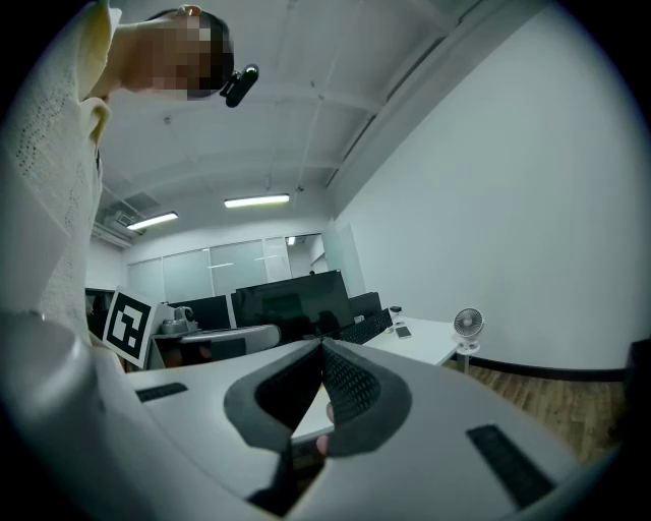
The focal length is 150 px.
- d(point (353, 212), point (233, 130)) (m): 2.39
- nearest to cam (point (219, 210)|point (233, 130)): point (233, 130)
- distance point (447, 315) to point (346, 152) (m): 3.18
